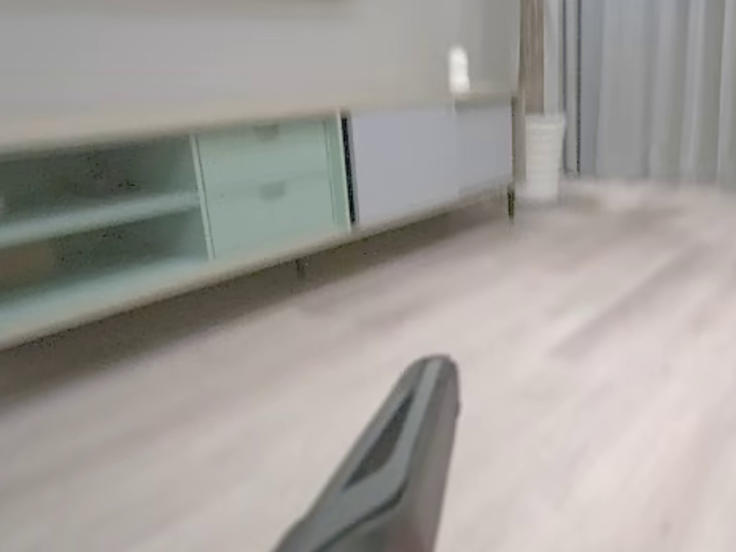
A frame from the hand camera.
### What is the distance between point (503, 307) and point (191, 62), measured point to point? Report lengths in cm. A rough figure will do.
106

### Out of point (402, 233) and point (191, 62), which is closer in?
point (191, 62)

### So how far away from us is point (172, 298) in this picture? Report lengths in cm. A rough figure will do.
234

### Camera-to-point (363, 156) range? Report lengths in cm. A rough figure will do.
229

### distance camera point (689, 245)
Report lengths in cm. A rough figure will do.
253

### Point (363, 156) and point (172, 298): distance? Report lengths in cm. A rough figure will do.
64

